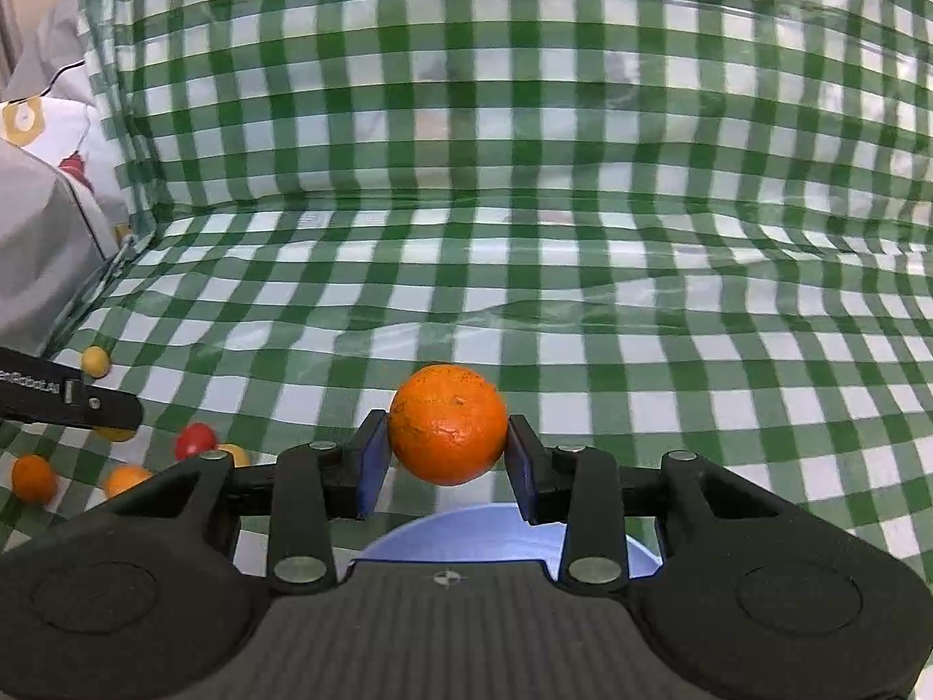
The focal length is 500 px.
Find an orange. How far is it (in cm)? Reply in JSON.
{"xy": [447, 415], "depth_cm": 13.5}
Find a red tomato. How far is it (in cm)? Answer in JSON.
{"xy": [198, 437], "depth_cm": 29.6}
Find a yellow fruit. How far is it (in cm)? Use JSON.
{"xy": [94, 361], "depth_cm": 35.0}
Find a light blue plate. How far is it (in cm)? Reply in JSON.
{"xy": [480, 533], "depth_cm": 25.0}
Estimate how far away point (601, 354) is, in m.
0.358
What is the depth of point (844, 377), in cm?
31.1
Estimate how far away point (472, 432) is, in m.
0.134
